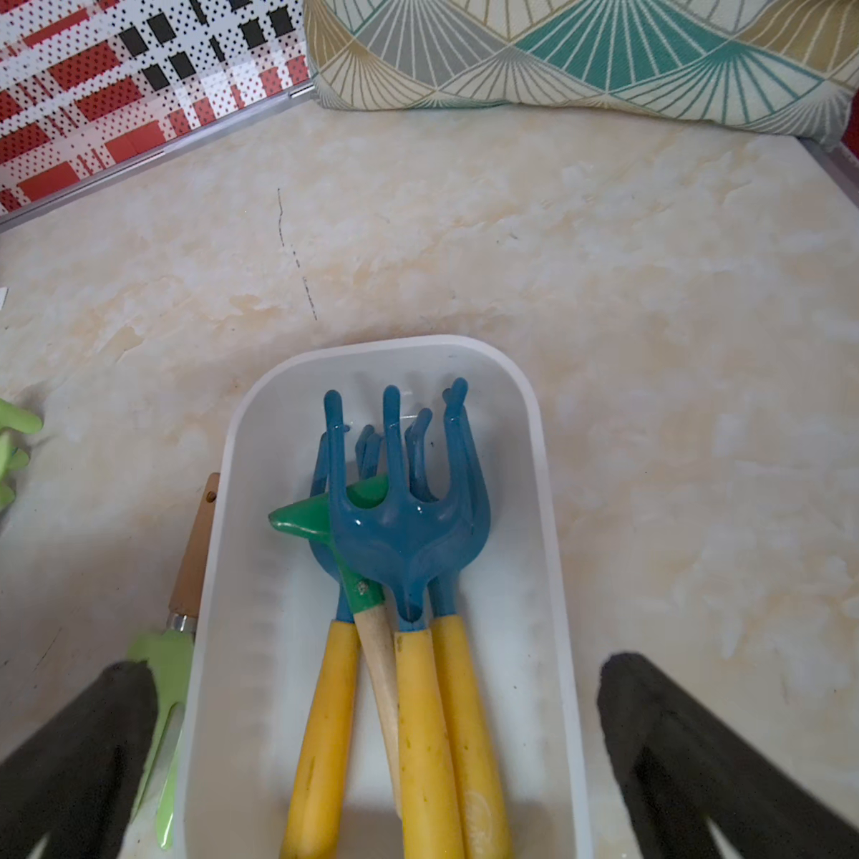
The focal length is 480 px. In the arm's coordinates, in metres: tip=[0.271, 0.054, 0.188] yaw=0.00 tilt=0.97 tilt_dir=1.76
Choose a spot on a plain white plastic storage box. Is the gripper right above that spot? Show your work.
Plain white plastic storage box: pixel (269, 603)
Spot straight below the gripper: (458, 695)
Error right in the picture ≈ -0.102 m
Error up in the picture ≈ 0.041 m
Picture right, in the arm's axes = (cos(yaw), sin(yaw)) = (cos(0.00), sin(0.00)) = (1.000, 0.000)
Picture up, in the arm's axes = (-sin(yaw), cos(yaw)) = (0.000, 1.000)
Move = error right × picture right + error up × picture up = -0.102 × (1.000, 0.000) + 0.041 × (0.000, 1.000) = (-0.102, 0.041) m
Target = tip + move = (0.271, 0.054) + (-0.102, 0.041) = (0.169, 0.095) m
Distance to move = √((-0.102)² + 0.041²) = 0.110 m
Lined up (within 0.02 m)? 0.110 ≥ 0.02, so no
